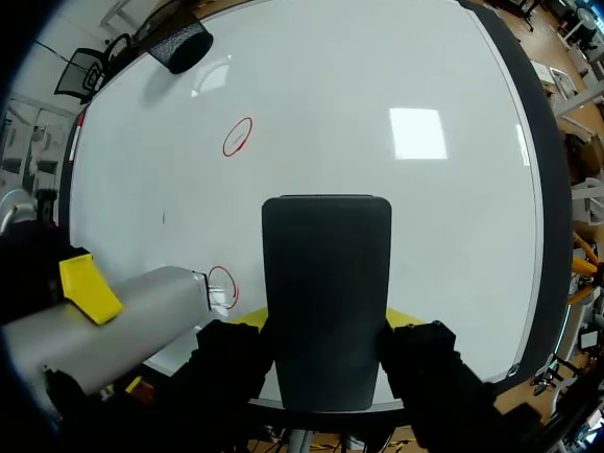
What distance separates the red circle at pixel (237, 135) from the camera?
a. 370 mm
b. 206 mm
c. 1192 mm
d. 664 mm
b
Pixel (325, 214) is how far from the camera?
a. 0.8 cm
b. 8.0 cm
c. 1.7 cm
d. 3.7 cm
b
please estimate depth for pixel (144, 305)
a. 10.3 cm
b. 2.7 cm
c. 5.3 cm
a
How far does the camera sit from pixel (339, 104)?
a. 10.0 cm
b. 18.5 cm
b
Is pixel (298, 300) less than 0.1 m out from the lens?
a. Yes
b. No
a
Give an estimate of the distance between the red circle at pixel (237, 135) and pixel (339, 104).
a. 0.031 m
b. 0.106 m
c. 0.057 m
b
